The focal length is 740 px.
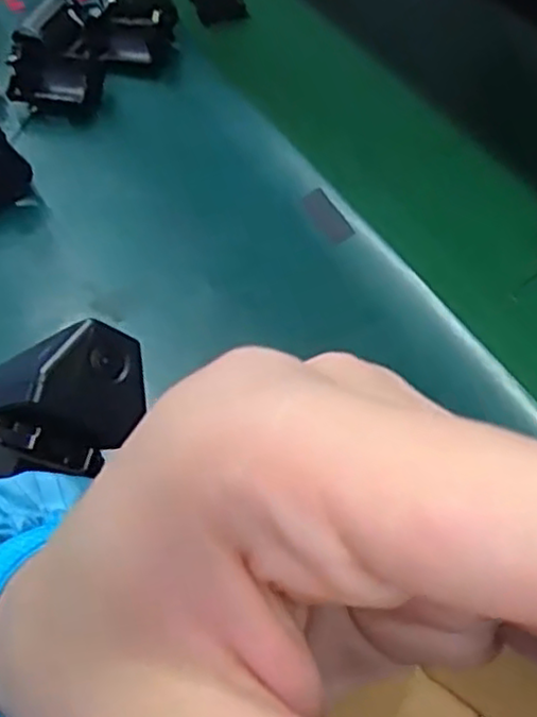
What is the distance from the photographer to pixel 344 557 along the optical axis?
76 millimetres

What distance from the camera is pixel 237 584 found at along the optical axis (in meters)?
0.083

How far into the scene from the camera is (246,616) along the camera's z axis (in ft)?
0.276

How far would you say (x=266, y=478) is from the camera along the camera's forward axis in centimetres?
7.6

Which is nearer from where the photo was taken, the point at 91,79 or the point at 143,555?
the point at 143,555

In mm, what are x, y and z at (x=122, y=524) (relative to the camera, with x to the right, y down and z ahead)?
(-17, 20, 86)

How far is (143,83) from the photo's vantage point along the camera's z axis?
65.4cm

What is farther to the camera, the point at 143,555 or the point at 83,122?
the point at 83,122

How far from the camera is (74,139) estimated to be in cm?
61.8

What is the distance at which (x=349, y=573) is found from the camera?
7.7 cm

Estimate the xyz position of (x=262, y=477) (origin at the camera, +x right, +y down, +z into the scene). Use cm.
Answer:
(-0.1, 1.2, 7.6)

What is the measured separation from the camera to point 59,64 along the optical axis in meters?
0.639

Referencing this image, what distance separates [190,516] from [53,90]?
62.8 cm

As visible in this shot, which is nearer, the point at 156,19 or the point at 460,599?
the point at 460,599

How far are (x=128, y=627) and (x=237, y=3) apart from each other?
0.765 m

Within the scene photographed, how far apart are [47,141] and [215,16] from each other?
233mm

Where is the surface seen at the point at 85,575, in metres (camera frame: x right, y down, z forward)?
(-0.023, 0.027, 0.091)

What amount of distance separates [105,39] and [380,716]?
1.998ft

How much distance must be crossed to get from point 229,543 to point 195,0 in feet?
2.524

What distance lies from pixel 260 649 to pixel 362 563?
0.020m

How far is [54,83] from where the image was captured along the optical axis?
25.09 inches
